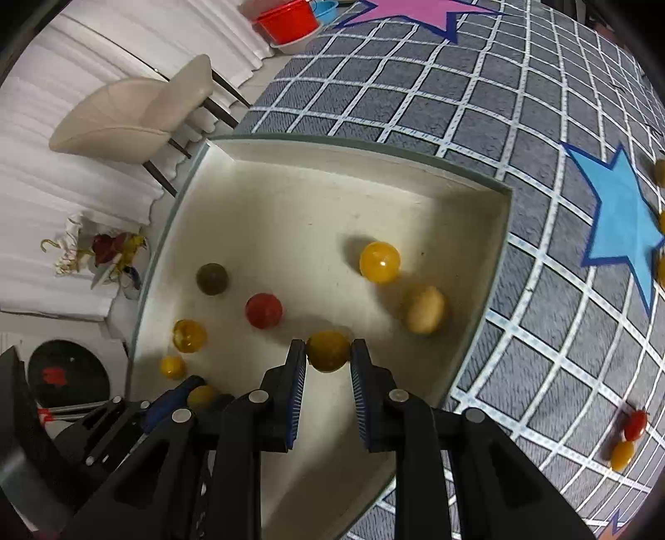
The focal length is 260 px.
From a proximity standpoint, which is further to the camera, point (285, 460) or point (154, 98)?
point (154, 98)

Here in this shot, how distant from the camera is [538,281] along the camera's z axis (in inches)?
3.99

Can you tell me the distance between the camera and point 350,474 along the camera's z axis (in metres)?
0.121

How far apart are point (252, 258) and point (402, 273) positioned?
0.098m

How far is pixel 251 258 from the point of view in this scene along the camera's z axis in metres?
0.167

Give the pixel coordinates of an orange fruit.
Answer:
(622, 455)

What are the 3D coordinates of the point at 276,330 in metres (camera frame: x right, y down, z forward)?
(-0.030, 0.028, 0.151)

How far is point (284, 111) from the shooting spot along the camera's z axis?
18.7 cm

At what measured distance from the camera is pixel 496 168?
4.60 inches

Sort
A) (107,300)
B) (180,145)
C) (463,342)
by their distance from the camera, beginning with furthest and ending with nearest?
(107,300), (180,145), (463,342)

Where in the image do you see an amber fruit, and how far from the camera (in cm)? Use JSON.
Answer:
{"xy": [327, 351], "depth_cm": 11.8}

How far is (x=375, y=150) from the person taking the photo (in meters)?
0.115

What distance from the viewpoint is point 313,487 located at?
12.7 cm

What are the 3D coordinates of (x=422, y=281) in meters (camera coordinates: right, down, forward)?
(0.050, -0.001, 0.125)

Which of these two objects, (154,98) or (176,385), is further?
(154,98)

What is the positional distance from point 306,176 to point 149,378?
0.744 ft

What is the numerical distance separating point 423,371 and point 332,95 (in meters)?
0.213

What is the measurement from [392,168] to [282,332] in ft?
0.368

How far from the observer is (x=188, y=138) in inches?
44.76
